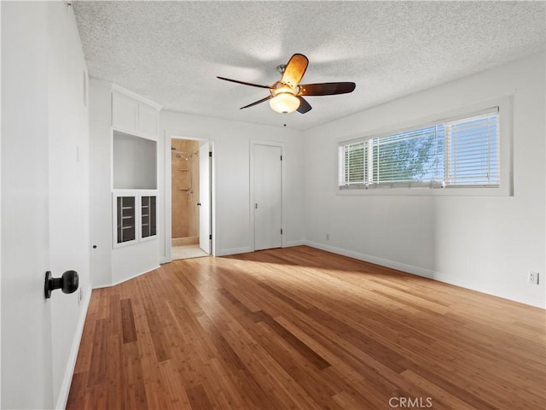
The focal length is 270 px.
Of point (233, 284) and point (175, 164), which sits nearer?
point (233, 284)

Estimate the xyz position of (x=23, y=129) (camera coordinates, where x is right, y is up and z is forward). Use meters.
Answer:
(-0.49, 0.15, 0.52)

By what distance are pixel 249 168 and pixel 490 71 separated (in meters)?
4.00

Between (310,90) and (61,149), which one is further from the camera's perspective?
(310,90)

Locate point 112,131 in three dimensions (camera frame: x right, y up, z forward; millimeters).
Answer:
(-2171, 996, 3596)

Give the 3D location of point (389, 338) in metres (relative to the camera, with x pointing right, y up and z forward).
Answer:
(0.99, -1.13, 2.26)

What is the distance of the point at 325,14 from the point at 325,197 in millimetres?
3848

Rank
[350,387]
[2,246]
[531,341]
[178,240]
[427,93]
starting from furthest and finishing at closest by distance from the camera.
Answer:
[178,240], [427,93], [531,341], [350,387], [2,246]

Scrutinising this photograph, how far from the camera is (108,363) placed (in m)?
1.94

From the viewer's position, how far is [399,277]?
388 centimetres

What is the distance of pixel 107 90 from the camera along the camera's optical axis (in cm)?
354

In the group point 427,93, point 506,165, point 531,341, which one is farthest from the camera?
point 427,93

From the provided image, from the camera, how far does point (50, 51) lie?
1.52 m

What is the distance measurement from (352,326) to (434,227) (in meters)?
2.18

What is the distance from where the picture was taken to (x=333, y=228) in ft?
18.1

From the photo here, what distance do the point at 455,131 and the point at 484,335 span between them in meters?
2.54

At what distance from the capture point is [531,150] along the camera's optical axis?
288 cm

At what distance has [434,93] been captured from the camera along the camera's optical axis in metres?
3.74

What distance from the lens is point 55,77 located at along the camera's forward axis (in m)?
1.62

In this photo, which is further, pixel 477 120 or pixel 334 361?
pixel 477 120

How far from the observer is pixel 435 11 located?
7.18ft

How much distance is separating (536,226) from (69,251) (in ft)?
14.5

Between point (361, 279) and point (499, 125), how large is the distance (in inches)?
99.4
